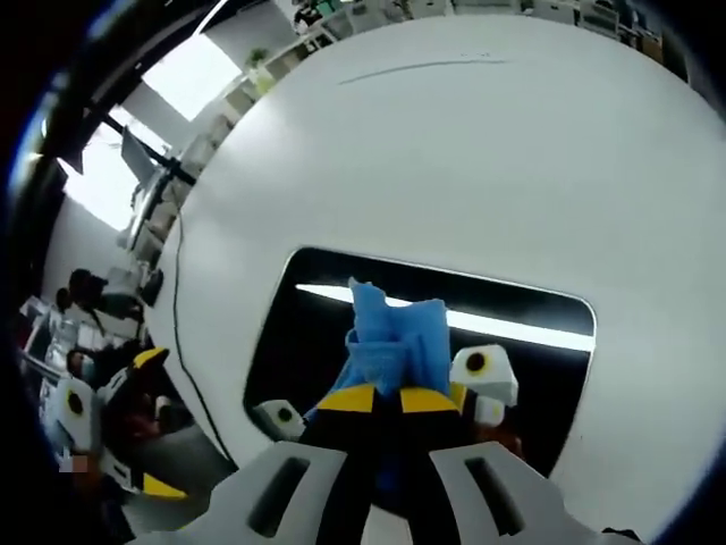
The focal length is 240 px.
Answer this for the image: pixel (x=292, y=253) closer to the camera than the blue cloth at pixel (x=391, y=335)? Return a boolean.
false

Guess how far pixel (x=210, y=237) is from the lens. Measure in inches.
12.2

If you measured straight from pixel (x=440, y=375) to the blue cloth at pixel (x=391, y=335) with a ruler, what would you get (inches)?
1.2

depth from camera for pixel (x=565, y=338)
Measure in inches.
3.9

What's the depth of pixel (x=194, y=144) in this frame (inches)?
104.0

